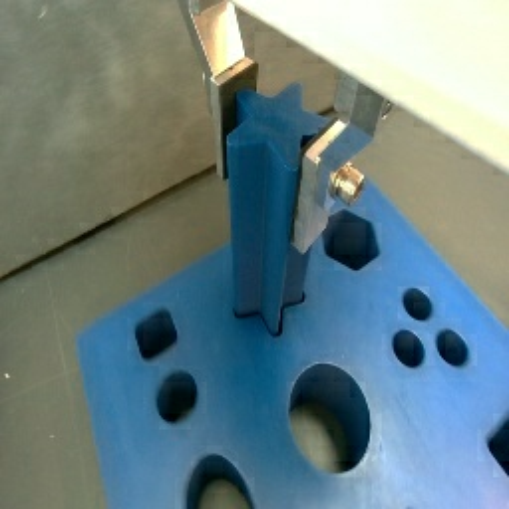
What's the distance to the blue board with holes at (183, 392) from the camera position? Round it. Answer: 19 centimetres
